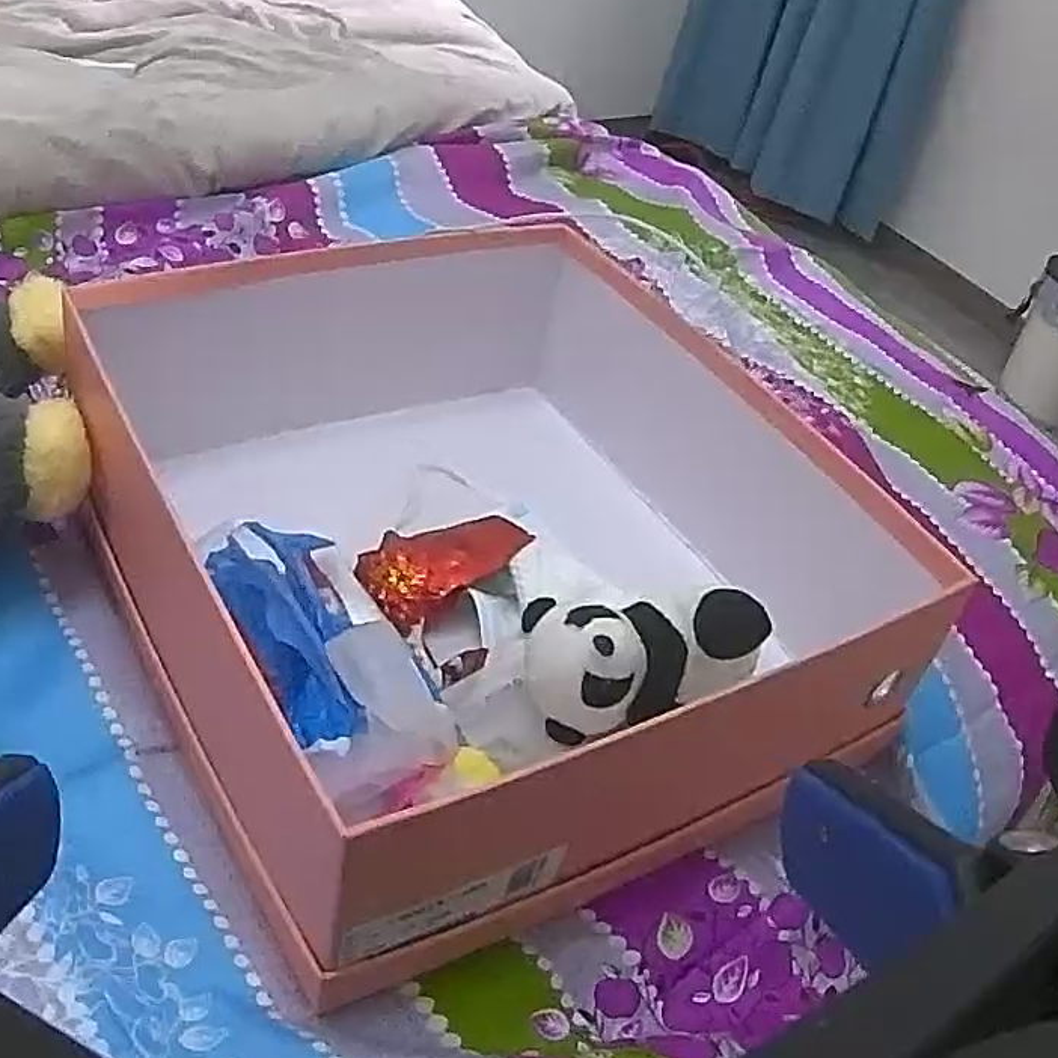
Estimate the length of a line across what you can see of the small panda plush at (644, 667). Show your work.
True size ≈ 10.0 cm
Edges: (525, 673), (756, 663)
Size in pixels = √((756 − 525)² + (673 − 663)²) = 231 px
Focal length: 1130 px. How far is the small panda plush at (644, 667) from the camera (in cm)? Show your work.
Depth = focal length × true size ÷ size in pixels = 1130 × 10.0 ÷ 231 = 48.9 cm
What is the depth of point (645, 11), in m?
2.347
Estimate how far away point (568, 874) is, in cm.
41.5
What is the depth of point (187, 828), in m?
0.445
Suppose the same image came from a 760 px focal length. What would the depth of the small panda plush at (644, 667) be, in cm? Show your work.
Depth = focal length × true size ÷ size in pixels = 760 × 10.0 ÷ 231 = 32.9 cm
